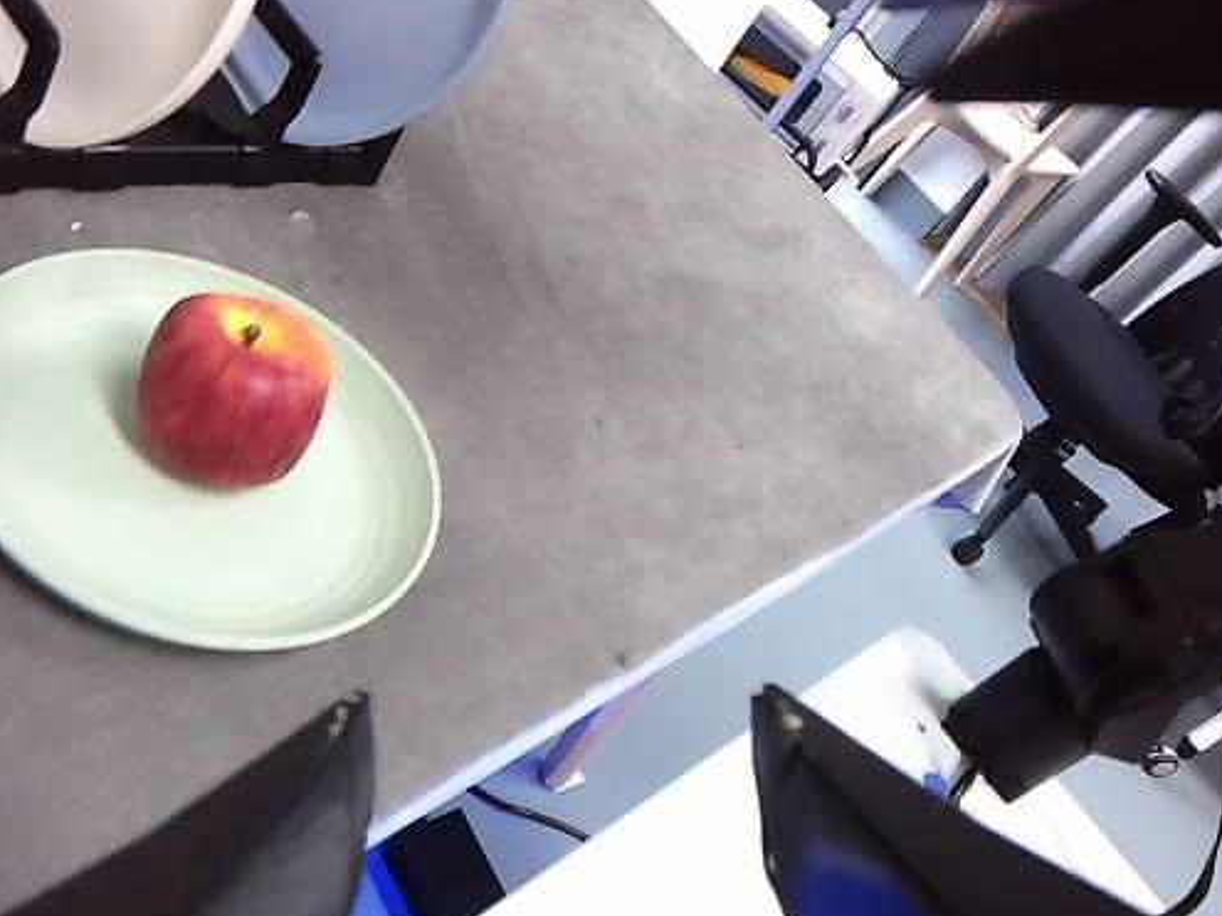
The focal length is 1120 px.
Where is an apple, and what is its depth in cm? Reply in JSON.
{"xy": [235, 374], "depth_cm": 41.2}
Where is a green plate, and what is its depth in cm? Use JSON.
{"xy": [290, 561], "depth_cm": 45.1}
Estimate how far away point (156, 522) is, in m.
0.430
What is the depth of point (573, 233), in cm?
75.7
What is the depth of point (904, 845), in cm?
9.2
